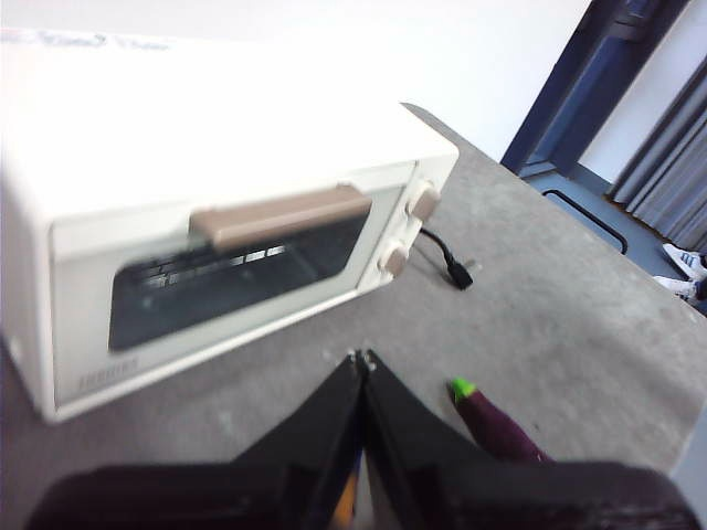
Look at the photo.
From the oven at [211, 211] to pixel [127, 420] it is 0.198 meters.
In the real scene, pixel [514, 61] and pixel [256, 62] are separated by 1.072 meters, point to point.
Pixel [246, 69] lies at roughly 0.461 meters from the camera.
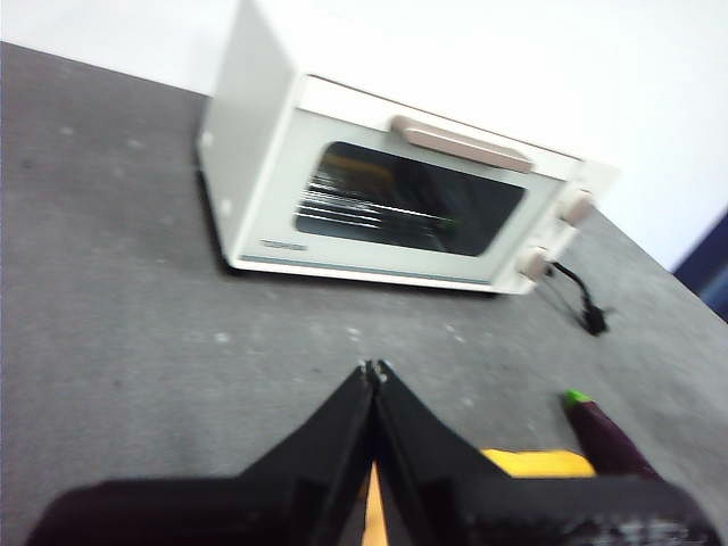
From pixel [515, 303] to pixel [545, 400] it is 0.163 meters.
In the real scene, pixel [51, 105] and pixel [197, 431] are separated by 0.435 meters, point to point.
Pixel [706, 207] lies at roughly 1.476 meters from the camera.
